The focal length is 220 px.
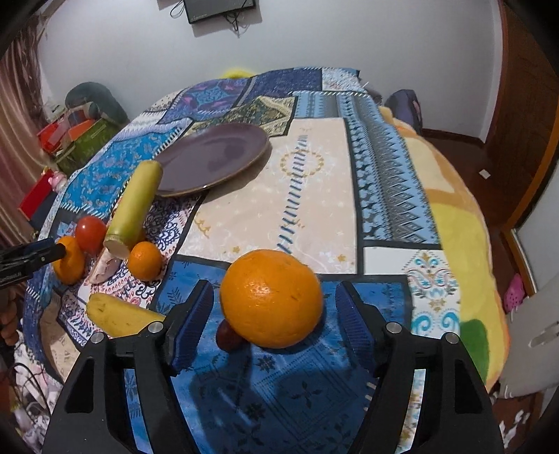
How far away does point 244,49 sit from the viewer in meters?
0.94

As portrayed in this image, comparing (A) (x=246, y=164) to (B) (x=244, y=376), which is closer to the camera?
(B) (x=244, y=376)

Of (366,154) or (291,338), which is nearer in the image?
(291,338)

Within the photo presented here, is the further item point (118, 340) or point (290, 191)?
point (290, 191)

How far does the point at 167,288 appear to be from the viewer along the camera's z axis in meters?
0.17

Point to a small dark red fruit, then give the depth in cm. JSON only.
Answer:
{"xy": [227, 337], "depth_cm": 13.4}

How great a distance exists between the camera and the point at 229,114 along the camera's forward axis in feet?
1.40

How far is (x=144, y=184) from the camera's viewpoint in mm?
197

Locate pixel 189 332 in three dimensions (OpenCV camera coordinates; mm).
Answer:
(-33, 41, 75)

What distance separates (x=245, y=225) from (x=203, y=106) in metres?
0.44

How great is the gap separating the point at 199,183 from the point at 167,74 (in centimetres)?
137.3

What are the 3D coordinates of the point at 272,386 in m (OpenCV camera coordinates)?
(0.000, 0.104, 0.118)

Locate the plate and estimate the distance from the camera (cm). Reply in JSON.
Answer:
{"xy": [213, 159], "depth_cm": 28.6}

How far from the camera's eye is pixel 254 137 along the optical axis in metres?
0.29

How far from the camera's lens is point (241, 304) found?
0.376 feet

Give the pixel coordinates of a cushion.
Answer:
[97,97]

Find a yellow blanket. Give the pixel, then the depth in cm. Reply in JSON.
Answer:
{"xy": [457, 223], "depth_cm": 17.4}

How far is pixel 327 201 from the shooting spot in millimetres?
211

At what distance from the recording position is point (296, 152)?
0.27 m

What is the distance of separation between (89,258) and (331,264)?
299mm

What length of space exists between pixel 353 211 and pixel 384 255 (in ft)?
0.18
